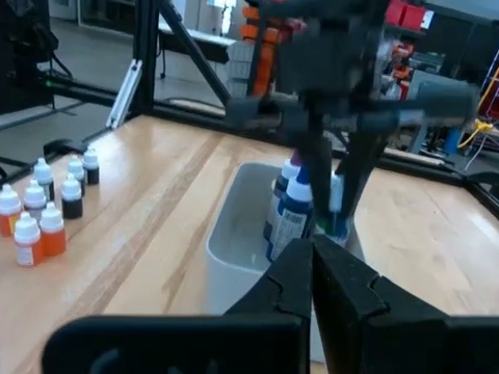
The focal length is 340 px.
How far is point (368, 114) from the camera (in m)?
0.23
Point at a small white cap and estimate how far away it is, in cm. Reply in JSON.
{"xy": [8, 204], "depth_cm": 30.3}
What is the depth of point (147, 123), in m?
0.67
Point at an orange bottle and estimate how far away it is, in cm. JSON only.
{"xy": [52, 228], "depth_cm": 29.5}
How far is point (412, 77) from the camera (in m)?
2.14
